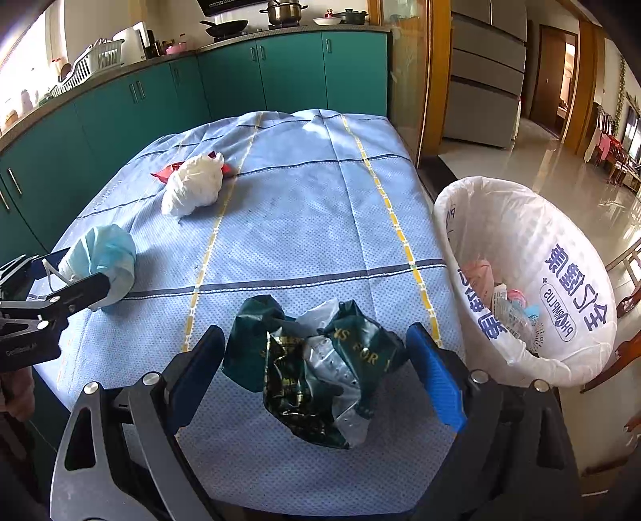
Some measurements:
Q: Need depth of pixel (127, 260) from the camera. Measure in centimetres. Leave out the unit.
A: 16.9
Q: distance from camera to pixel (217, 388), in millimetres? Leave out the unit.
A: 118
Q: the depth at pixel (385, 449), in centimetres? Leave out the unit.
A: 9.3
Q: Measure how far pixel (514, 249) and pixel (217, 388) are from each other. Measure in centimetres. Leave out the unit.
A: 41.5
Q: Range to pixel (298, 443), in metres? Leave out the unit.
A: 0.098
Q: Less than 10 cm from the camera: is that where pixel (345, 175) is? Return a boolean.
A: False
